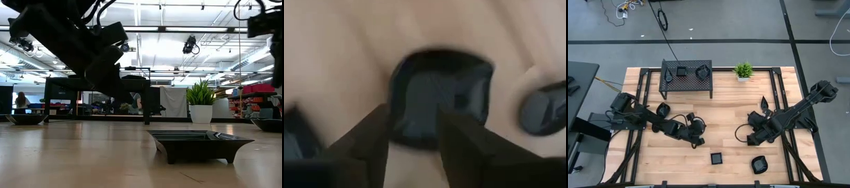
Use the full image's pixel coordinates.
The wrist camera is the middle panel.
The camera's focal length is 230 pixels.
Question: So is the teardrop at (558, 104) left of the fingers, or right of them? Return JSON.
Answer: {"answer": "right"}

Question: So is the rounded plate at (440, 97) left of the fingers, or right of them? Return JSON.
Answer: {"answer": "right"}

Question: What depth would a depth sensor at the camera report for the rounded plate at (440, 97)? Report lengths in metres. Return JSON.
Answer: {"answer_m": 0.18}

